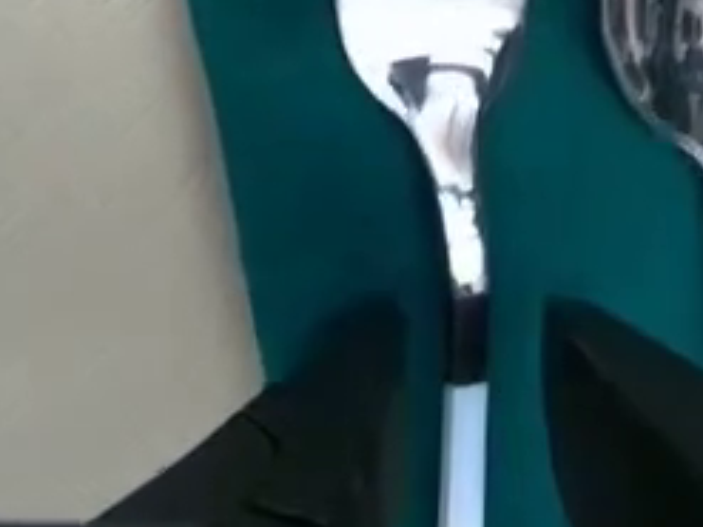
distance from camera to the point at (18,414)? About 0.10 meters.
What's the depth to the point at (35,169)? About 0.10 meters.
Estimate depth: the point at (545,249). About 0.11 meters.
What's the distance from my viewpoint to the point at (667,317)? About 0.12 meters.
